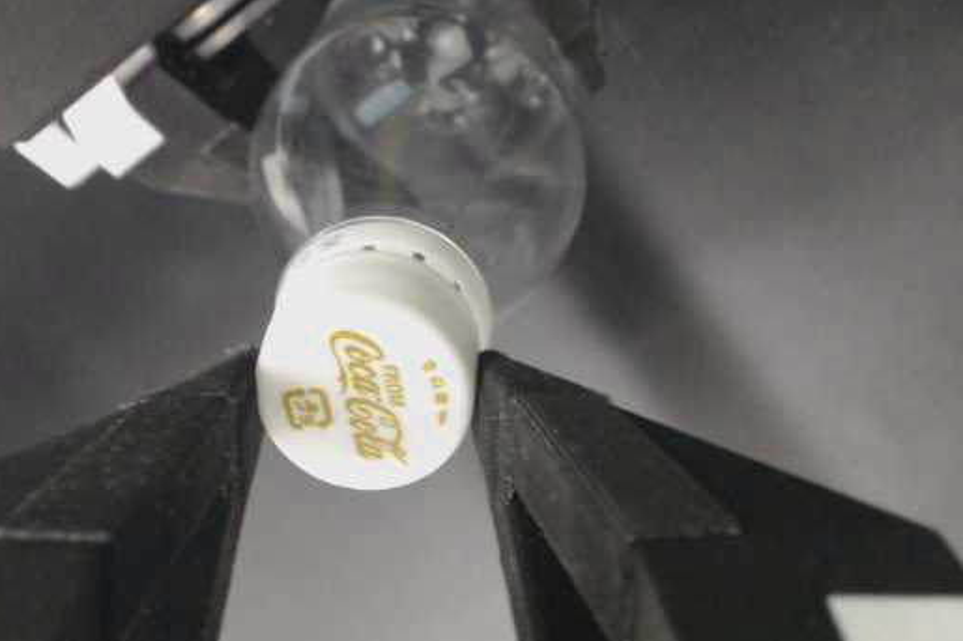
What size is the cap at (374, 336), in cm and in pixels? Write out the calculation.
Physical size ≈ 3.9 cm
Opposite edges: (344, 486), (398, 217)
Size in the image = √((398 - 344)² + (486 - 217)²) = 274 px
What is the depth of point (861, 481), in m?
0.373
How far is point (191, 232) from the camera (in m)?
0.370
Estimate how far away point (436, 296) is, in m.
0.159
